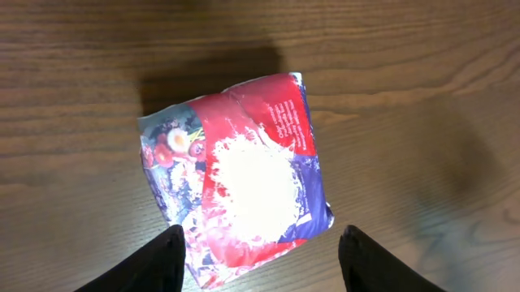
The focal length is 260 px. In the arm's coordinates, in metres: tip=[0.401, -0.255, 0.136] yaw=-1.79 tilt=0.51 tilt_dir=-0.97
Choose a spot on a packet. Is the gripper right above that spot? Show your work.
Packet: at (236, 171)
Spot straight below the gripper: (214, 187)
Offset right in the image ≈ 0.014 m
Offset up in the image ≈ 0.010 m
Image right, in the arm's axes = (cos(yaw), sin(yaw)) = (cos(-1.79), sin(-1.79)) = (-0.217, -0.976)
Image up, in the arm's axes = (-sin(yaw), cos(yaw)) = (0.976, -0.217)
Move = offset right × image right + offset up × image up = 0.014 × (-0.217, -0.976) + 0.010 × (0.976, -0.217) = (0.007, -0.016) m
Goal = tip + move = (0.401, -0.255) + (0.007, -0.016) = (0.408, -0.271) m
Length of the move = √(0.007² + (-0.016)²) = 0.017 m
Lined up (within 0.02 m)? 0.017 < 0.02, so yes
